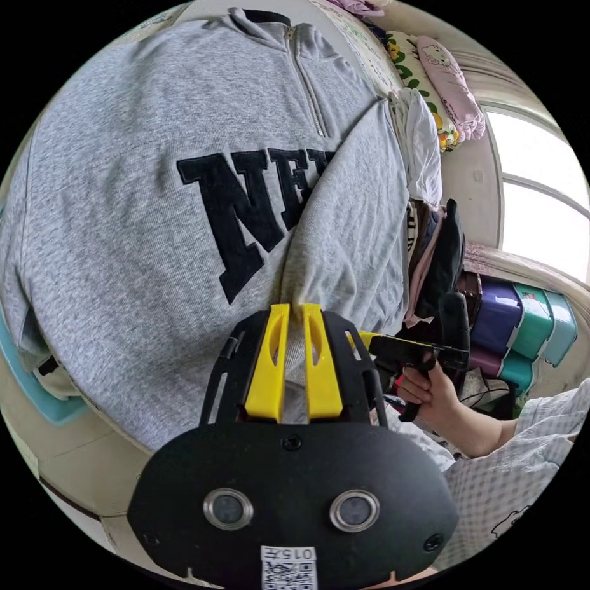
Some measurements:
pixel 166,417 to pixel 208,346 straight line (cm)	7.8
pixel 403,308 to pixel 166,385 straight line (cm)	43.7
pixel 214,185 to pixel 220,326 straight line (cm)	9.6
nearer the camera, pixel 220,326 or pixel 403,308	pixel 220,326
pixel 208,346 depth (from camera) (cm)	11.6
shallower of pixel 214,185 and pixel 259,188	pixel 214,185
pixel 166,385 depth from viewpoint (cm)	10.2
